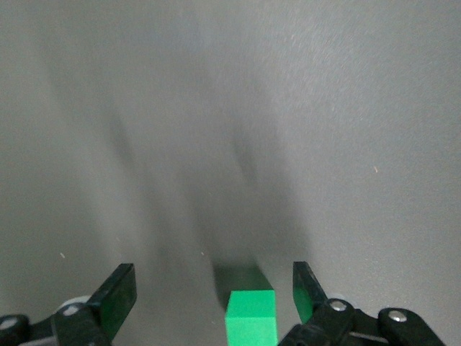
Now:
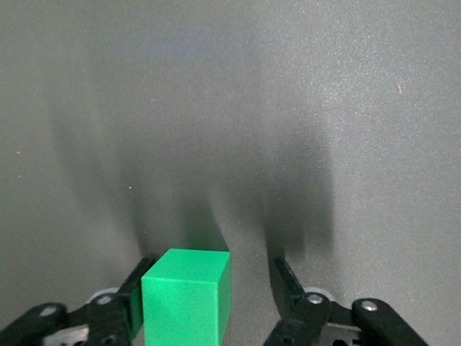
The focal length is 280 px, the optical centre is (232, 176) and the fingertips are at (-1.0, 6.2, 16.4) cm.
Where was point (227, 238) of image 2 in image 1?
[269, 277]
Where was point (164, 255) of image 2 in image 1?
[231, 297]
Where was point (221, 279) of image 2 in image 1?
[275, 314]
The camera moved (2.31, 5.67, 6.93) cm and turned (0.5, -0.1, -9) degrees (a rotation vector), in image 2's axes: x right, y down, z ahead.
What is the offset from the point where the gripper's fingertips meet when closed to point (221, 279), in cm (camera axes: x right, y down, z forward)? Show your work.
In image 1: (275, 314)
Lens distortion: small
Corrected for the turn = (275, 314) rotated by (-0.5, 0.1, 9) degrees = (253, 322)
Disparity in y = 322 − 279 = 43 px
Pixels from centre = 322 − 176 = 146 px
Depth = (focal length × move down − pixels from centre × move ahead) / disparity = (280 × 5.67 − 146 × 6.93) / 43 = (1587.6 − 1011.78) / 43 = 575.82 / 43 = 13.4 cm
Right of the camera = (x − centre x) × depth / focal length = (221 − 232) × 13.4 / 280 = -0.5 cm
Down from the camera = (y − centre y) × depth / focal length = (279 − 176) × 13.4 / 280 = 4.9 cm
Offset = (right, down, depth) − fingertips = (-0.5, 4.9, 13.4) − (-1.0, 6.2, 16.4) = (0.5, -1.3, -3.0) cm
Between the fingers? maybe
